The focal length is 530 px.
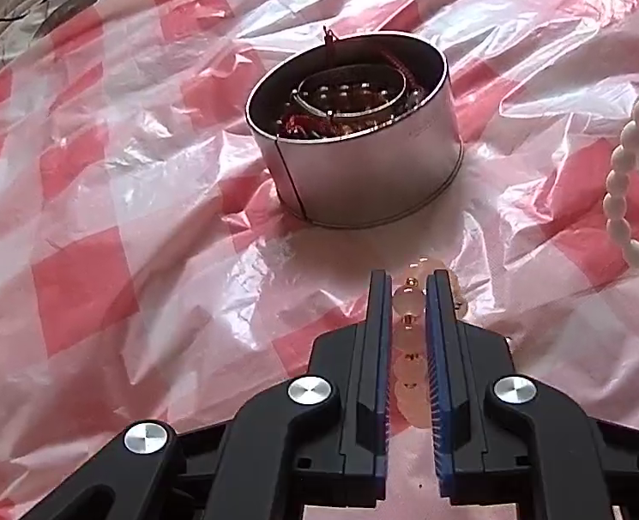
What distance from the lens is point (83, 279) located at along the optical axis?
0.809 ft

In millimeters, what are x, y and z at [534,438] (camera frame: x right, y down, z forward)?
(31, 28, 72)

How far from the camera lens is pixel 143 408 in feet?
0.740

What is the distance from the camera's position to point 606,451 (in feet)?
0.238

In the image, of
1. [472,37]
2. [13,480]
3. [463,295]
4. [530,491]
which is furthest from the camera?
[472,37]

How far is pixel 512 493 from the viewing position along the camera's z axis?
7.3 centimetres

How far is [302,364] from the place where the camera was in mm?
201

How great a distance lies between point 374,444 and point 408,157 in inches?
6.30

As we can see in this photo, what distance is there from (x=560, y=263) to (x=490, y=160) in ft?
0.228

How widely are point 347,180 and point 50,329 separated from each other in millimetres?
163

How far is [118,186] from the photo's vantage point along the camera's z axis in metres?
0.281

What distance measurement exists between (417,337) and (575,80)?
18.3 centimetres

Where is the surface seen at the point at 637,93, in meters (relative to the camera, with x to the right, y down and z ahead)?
(0.153, -0.076, 0.212)

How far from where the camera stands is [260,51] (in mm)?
326

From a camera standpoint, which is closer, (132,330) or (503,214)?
(503,214)

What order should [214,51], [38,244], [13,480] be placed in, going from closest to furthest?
[13,480], [38,244], [214,51]

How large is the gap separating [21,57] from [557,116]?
1.663ft

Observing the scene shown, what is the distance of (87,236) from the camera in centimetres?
26.0

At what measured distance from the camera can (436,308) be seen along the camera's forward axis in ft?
0.355

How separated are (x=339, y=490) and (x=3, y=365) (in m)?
0.226

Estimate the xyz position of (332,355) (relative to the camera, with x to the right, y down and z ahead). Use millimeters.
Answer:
(2, 18, 100)

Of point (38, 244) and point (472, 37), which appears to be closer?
point (38, 244)
